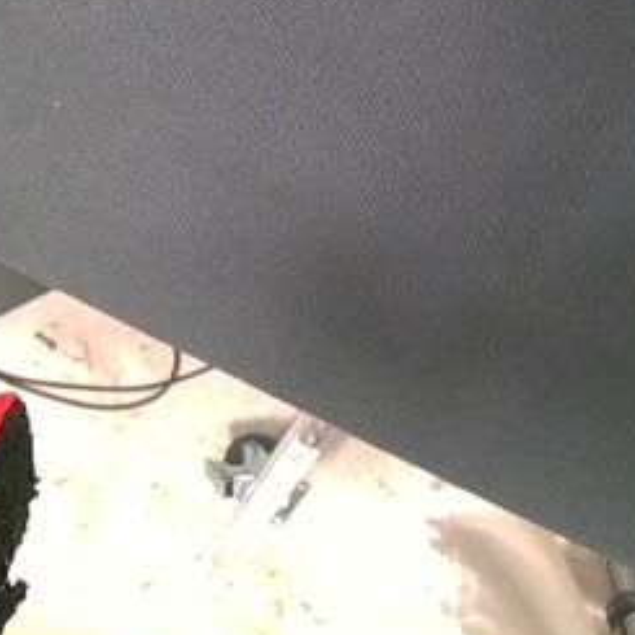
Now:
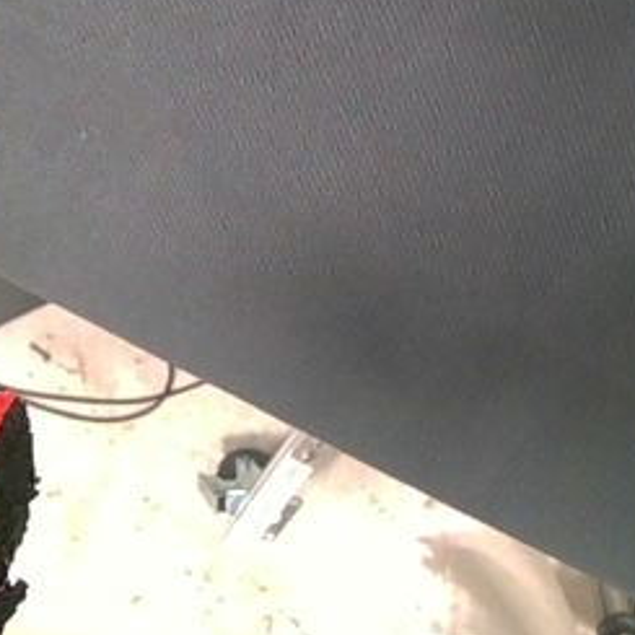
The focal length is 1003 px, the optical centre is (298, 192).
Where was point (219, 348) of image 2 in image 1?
[204, 323]
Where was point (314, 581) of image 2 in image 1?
[324, 565]
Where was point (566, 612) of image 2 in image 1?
[574, 592]
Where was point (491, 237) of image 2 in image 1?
[477, 200]
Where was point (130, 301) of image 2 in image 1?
[111, 274]
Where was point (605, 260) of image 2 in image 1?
[594, 223]
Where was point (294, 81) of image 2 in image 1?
[271, 43]
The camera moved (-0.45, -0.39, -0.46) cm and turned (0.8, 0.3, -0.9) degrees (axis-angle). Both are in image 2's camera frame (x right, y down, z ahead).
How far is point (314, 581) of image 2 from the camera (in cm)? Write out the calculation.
Same point in image 1: (324, 565)
Lens distortion: small
With the camera's turn undone = (324, 565) rotated by (-0.8, -0.3, 0.9) degrees = (313, 581)
Shift in x = 313 − 314 = -1 px, too small to triangulate
Depth ≈ 188.0 cm
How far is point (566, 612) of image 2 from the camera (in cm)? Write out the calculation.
Same point in image 1: (574, 592)
Lens distortion: small
With the camera's turn undone = (574, 592) rotated by (-0.8, -0.3, 0.9) degrees = (563, 612)
Shift in x = 563 − 566 = -3 px, too small to triangulate
Depth ≈ 123.7 cm
